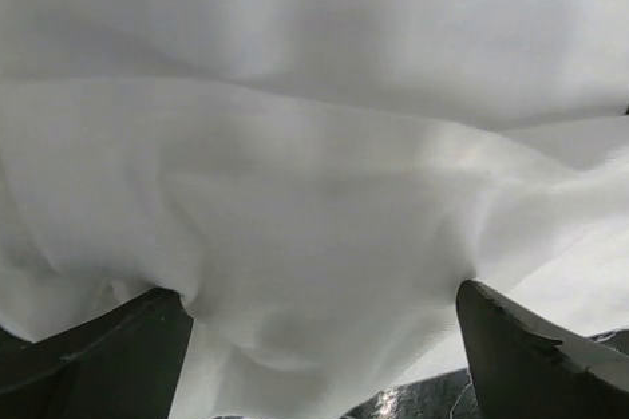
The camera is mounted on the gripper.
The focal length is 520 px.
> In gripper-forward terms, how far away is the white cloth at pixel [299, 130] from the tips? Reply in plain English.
The gripper's remaining advance to be level with the white cloth at pixel [299, 130] is 24 mm.
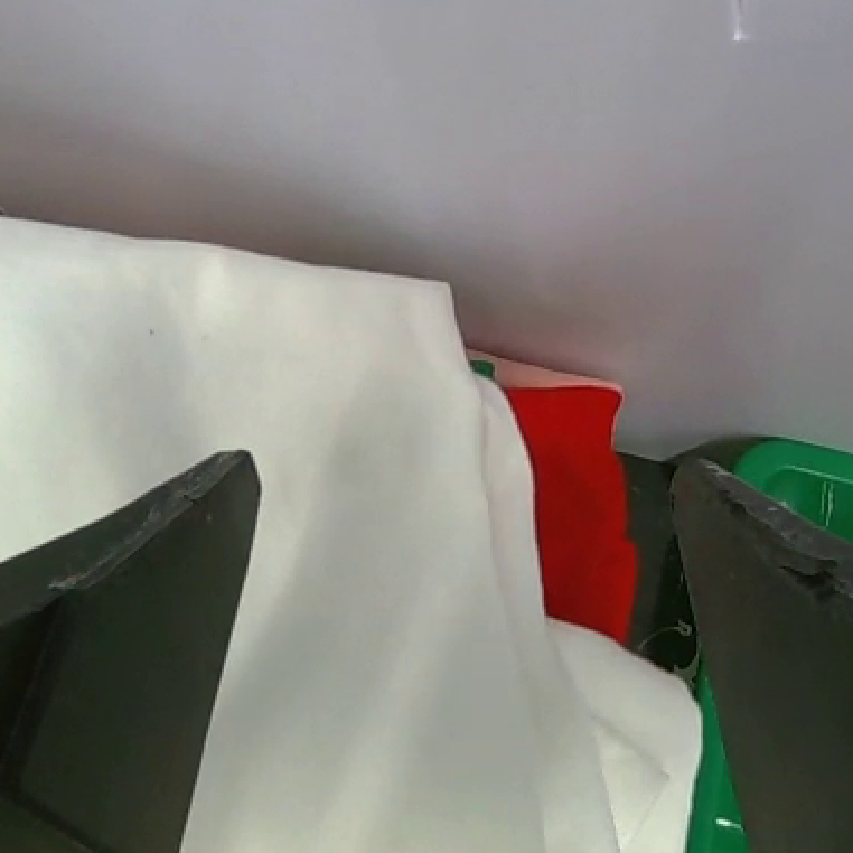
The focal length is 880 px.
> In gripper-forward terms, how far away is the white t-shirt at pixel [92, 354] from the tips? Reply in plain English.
The gripper's remaining advance to be level with the white t-shirt at pixel [92, 354] is 38 mm.
